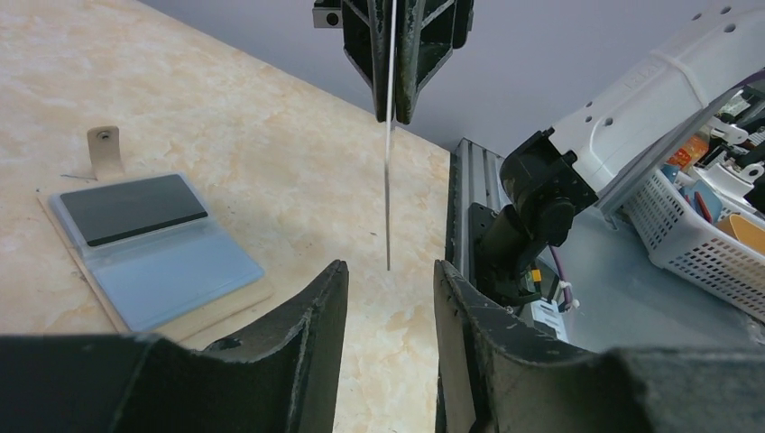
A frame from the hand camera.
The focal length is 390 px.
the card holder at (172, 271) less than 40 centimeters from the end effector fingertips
yes
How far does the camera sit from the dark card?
29.6 centimeters
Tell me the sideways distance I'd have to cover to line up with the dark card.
left by 19.5 centimeters
